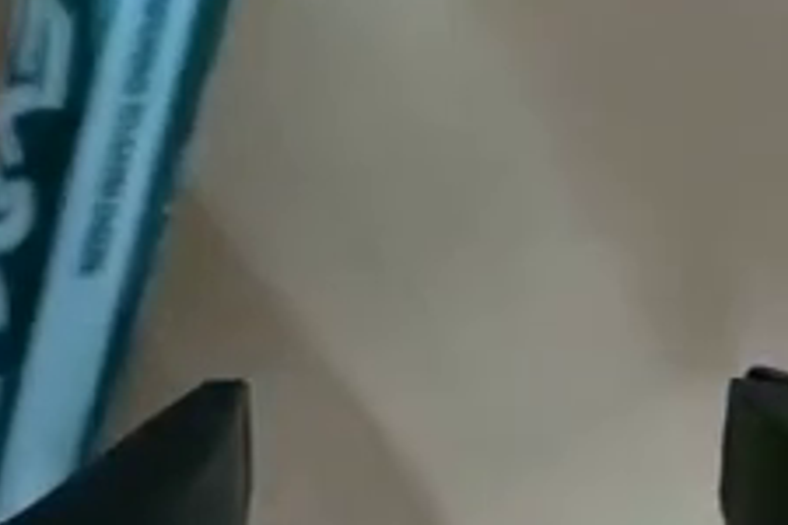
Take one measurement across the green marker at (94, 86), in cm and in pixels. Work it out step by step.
Real span: about 1.7 cm
Endpoints: (7, 62), (195, 114)
Apparent span = sqrt((195 - 7)^2 + (114 - 62)^2) = 195 px
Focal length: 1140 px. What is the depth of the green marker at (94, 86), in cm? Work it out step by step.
Distance = focal length * real span / apparent span = 1140 * 1.7 / 195 = 9.9 cm
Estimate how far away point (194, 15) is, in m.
0.099
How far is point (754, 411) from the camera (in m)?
0.098
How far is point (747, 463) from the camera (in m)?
0.099
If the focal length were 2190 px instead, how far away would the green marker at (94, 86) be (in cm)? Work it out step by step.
Distance = focal length * real span / apparent span = 2190 * 1.7 / 195 = 19.1 cm
